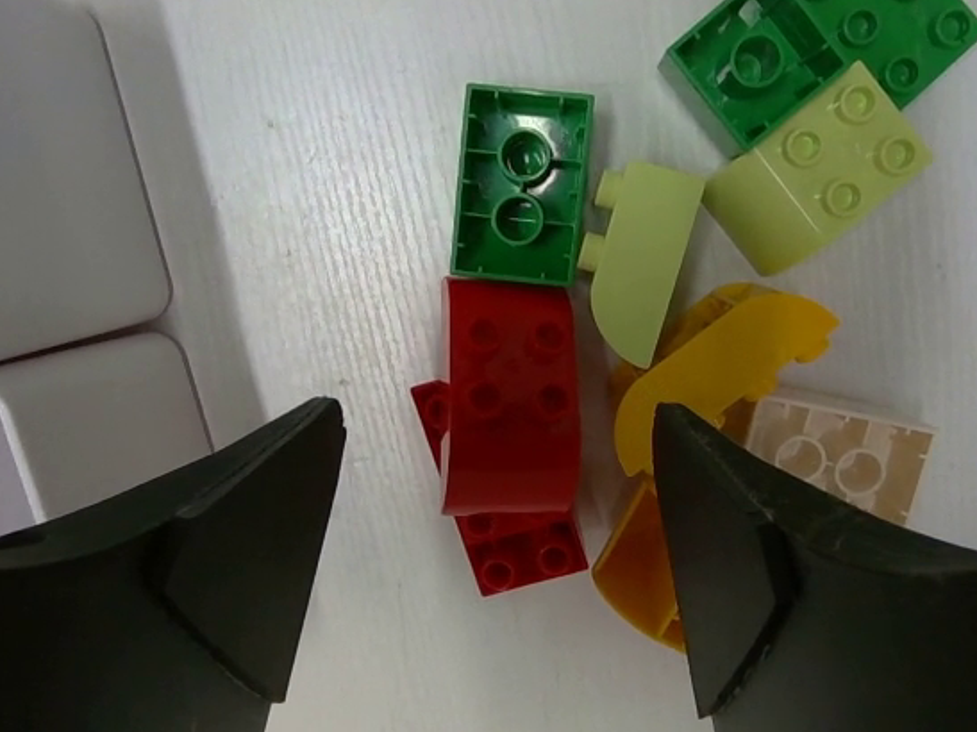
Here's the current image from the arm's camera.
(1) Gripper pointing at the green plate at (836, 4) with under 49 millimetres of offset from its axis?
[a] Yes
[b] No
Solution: [b]
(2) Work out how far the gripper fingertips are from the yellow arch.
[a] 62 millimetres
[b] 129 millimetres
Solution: [a]
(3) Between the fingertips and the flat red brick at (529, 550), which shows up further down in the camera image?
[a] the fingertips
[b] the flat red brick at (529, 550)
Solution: [b]
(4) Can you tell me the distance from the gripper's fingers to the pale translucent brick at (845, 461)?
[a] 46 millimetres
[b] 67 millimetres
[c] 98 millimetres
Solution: [c]
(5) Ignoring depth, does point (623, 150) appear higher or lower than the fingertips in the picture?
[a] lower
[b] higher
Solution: [b]
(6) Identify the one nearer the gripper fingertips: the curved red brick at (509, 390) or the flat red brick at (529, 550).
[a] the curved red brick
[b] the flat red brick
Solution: [a]
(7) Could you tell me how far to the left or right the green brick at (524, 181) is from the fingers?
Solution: 6 millimetres right
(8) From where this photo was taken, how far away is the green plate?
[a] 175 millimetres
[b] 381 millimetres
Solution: [a]
